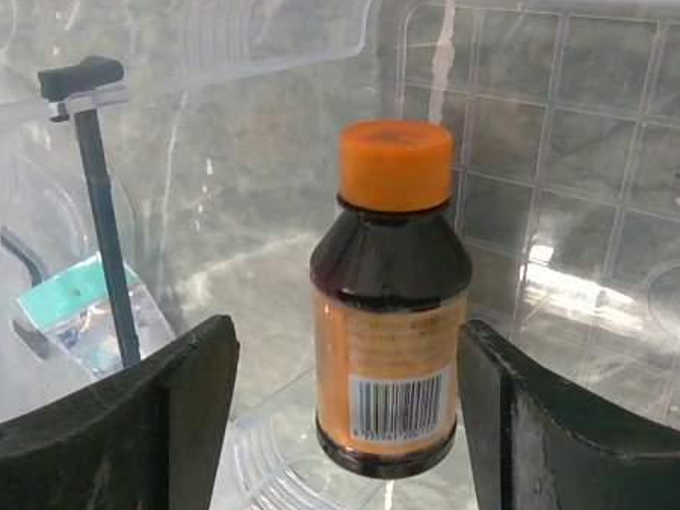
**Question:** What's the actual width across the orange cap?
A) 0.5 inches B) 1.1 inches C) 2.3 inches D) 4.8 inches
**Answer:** B

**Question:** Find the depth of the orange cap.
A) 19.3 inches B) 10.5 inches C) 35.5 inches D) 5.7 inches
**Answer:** D

